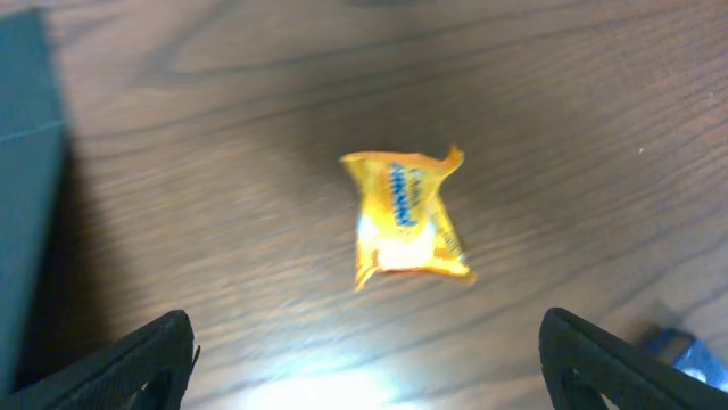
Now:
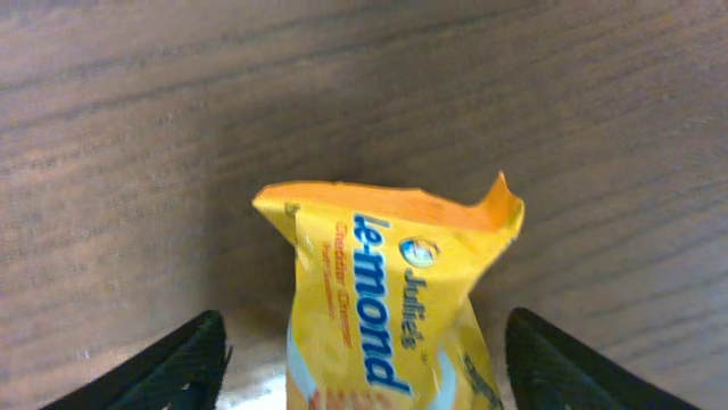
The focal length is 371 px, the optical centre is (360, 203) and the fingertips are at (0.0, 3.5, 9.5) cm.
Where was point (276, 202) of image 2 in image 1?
[354, 158]
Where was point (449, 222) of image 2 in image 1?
[431, 164]
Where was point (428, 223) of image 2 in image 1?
[422, 164]
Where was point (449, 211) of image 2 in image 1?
[431, 161]
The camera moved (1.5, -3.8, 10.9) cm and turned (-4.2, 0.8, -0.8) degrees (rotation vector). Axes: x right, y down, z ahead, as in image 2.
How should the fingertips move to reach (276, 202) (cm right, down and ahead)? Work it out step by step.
Same point in image 1: (354, 158)
Lens distortion: small
Without the rotation = (354, 158) rotated by (4.2, -0.8, 0.8) degrees = (350, 130)
Shift in x = 350 - 276 = 74 px
Pixels from centre = 350 - 360 = -10 px
Depth = (focal length · move right - pixels from centre · move ahead) / shift = (371 · 1.5 - (-10) · 10.9) / 74 = (556.5 - (-109)) / 74 = 665.5 / 74 = 9.0 cm
Right of the camera = (x - centre x) · depth / focal length = (276 - 360) · 9.0 / 371 = -2.0 cm
Down from the camera = (y - centre y) · depth / focal length = (202 - 203) · 9.0 / 371 = 0.0 cm
Offset = (right, down, depth) - fingertips = (-2.0, 0.0, 9.0) - (0.0, 3.5, 9.5) = (-2.0, -3.5, -0.5) cm
Between the fingers? no
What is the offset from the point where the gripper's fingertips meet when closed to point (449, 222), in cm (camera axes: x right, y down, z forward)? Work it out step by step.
Same point in image 1: (431, 164)
Lens distortion: small
Without the rotation = (431, 164) rotated by (4.2, -0.8, 0.8) degrees = (427, 137)
Shift in y = 137 - 222 = -85 px
Pixels from centre = 137 - 203 = -66 px
Depth = (focal length · move down - pixels from centre · move ahead) / shift = (371 · (-3.8) - (-66) · 10.9) / (-85) = (-1409.8 - (-719.4)) / (-85) = -690.4 / (-85) = 8.1 cm
Right of the camera = (x - centre x) · depth / focal length = (449 - 360) · 8.1 / 371 = 1.9 cm
Down from the camera = (y - centre y) · depth / focal length = (222 - 203) · 8.1 / 371 = 0.4 cm
Offset = (right, down, depth) - fingertips = (1.9, 0.4, 8.1) - (0.0, 3.5, 9.5) = (1.9, -3.1, -1.4) cm
Between the fingers? no
